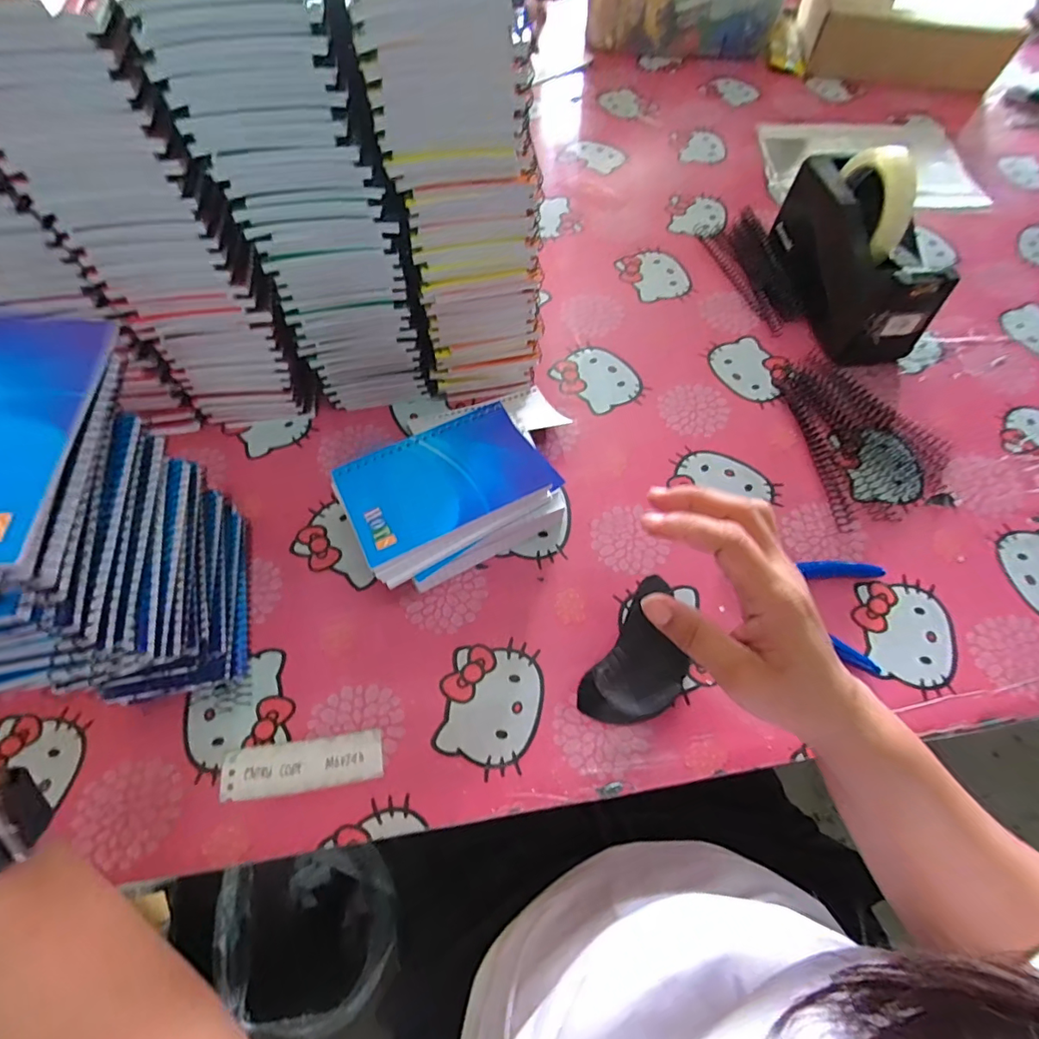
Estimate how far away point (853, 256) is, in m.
0.46
